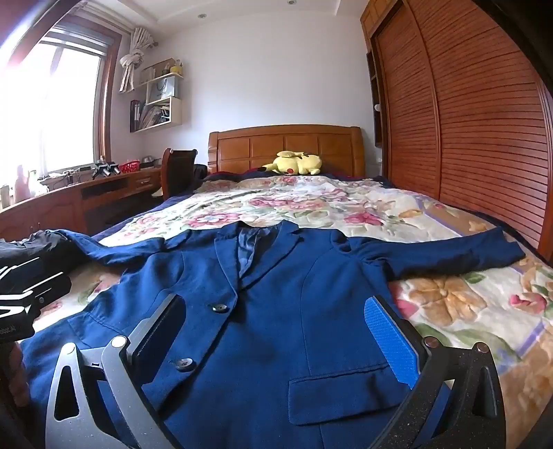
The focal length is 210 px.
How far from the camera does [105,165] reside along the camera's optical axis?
3.930ft

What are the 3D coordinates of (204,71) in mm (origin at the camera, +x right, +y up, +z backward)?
(-729, 1688, -1626)

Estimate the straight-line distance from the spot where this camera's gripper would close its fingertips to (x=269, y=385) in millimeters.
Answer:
87

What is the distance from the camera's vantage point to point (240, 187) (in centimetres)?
140.2

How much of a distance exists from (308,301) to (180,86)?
7.950 feet

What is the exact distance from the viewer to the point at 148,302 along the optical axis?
0.258 m

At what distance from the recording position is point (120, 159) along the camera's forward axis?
158.1 cm

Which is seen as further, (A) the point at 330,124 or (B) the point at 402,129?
(A) the point at 330,124

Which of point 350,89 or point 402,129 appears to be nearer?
point 402,129

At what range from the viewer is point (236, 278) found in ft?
1.099

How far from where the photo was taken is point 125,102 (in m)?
1.448

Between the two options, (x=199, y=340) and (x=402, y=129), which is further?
(x=402, y=129)

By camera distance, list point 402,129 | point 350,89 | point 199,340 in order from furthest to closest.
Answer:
point 350,89 → point 402,129 → point 199,340

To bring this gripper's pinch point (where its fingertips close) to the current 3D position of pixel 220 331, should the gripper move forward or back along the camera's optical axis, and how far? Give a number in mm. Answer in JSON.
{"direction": "forward", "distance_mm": 82}

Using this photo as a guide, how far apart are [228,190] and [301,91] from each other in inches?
48.21

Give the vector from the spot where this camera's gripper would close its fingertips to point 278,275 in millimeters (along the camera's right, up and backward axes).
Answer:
(3, -29, -217)

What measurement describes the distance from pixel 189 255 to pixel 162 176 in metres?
1.038

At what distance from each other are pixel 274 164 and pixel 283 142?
1.059ft

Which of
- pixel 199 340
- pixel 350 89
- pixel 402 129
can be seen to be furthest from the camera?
pixel 350 89

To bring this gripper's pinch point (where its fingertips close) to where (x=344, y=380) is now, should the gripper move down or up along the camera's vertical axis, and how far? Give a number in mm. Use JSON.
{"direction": "down", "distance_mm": 84}

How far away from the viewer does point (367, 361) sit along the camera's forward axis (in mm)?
158

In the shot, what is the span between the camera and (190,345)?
0.186 meters

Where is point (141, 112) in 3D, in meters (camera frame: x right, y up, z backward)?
(-1.384, 1.270, -1.612)

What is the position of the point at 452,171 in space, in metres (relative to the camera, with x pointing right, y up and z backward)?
(0.803, 0.289, -0.682)

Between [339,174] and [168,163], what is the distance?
4.333ft

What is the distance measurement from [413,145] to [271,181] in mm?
1007

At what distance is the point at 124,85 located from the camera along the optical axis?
121.2 cm
